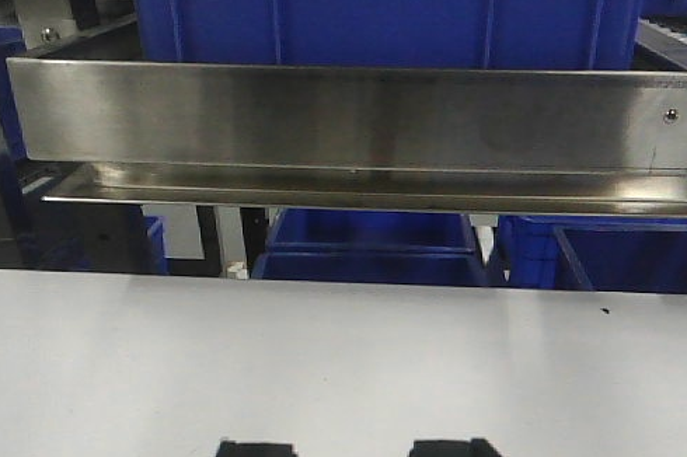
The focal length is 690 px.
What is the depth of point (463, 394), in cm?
45.8
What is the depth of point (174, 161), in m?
0.49
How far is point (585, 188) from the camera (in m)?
0.50
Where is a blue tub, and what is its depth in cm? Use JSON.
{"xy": [457, 30], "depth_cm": 45.0}
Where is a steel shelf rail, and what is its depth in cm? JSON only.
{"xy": [516, 142], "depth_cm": 46.7}
